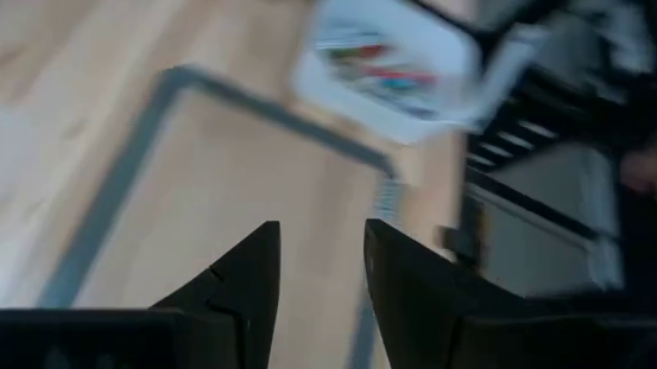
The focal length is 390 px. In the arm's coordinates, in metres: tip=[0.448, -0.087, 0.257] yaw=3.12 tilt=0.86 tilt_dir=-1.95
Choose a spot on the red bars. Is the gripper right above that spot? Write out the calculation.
Red bars: at (409, 76)
Going straight down, the gripper lands at: (190, 315)
Error right in the image ≈ 0.239 m
Error up in the image ≈ 0.292 m
Image right, in the arm's axes = (cos(yaw), sin(yaw)) = (cos(3.12), sin(3.12)) = (-1.000, 0.022)
Image up, in the arm's axes = (-sin(yaw), cos(yaw)) = (-0.022, -1.000)
Move = error right × image right + error up × image up = 0.239 × (-1.000, 0.022) + 0.292 × (-0.022, -1.000) = (-0.245, -0.287) m
New position = tip + move = (0.448, -0.087) + (-0.245, -0.287) = (0.203, -0.374) m
Length of the move = √((-0.245)² + (-0.287)²) = 0.377 m
Lined up (within 0.02 m)? 0.377 ≥ 0.02, so no
